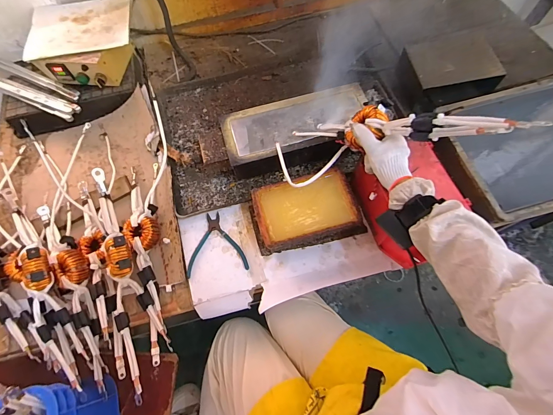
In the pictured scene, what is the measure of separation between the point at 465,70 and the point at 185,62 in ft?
2.505

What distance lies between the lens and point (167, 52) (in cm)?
89.9

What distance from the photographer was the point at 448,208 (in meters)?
0.430

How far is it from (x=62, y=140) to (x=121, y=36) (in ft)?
1.053

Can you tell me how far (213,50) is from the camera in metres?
0.897

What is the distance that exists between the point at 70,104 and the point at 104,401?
0.704 meters

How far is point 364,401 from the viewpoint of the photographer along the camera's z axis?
1.446 feet

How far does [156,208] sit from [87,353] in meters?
0.321

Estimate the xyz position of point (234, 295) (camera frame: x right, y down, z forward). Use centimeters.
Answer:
(-8.7, 17.9, 60.6)

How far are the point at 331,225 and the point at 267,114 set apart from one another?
295 mm

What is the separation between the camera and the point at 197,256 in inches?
25.03

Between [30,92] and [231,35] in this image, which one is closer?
[30,92]

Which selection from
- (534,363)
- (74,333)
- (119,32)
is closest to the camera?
(534,363)

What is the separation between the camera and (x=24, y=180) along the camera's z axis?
2.474 feet

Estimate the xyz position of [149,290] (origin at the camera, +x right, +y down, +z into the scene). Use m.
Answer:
(-0.263, 0.171, 0.607)

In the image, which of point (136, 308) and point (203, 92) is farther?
point (203, 92)

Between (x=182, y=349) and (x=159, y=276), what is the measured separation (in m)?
0.891

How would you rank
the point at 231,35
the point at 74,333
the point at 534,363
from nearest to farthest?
the point at 534,363
the point at 74,333
the point at 231,35

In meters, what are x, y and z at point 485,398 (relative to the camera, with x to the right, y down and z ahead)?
(0.202, 0.185, 0.291)

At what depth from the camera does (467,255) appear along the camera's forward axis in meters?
0.380

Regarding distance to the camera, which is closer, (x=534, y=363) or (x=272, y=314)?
(x=534, y=363)

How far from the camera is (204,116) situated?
0.782 metres

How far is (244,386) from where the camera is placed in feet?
1.925
